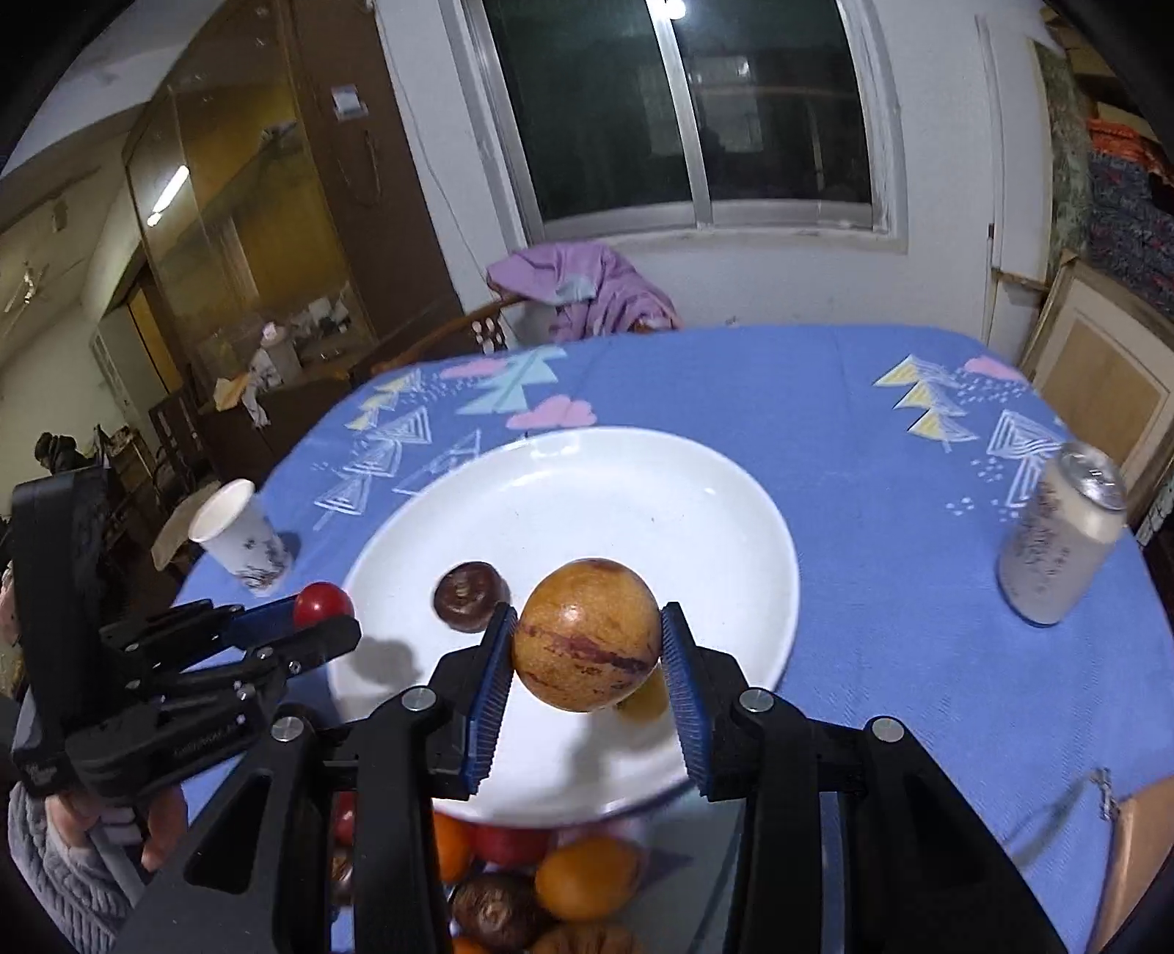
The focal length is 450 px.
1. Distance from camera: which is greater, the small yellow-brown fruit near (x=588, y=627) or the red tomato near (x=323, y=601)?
The red tomato
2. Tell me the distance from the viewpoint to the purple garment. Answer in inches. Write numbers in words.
Thirty-seven inches
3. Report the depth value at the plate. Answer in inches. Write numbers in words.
Eleven inches
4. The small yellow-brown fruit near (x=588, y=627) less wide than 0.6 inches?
No
